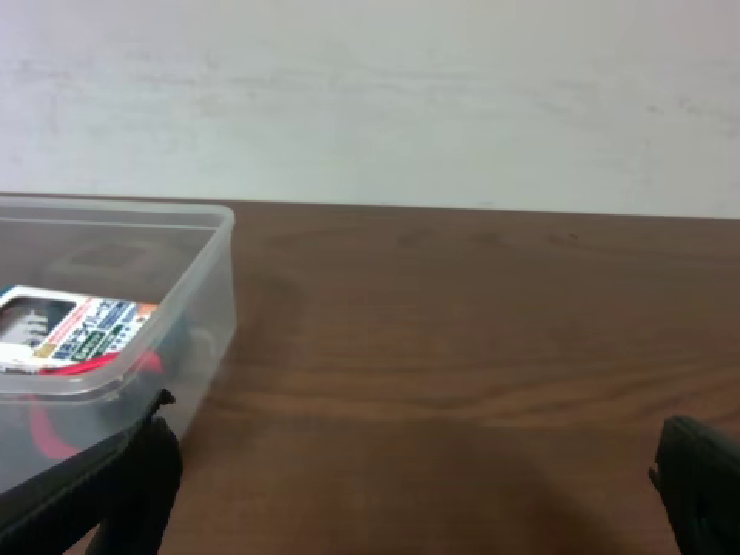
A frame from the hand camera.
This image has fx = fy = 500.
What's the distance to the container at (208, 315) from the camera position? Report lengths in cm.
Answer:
33.4 centimeters
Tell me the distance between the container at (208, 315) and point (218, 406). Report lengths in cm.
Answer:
6.0 centimeters
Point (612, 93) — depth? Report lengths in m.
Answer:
0.520 meters
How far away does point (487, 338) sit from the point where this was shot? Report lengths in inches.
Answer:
15.5 inches
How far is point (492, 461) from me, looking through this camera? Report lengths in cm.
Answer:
29.3 centimeters
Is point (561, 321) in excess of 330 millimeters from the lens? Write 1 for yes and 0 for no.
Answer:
1
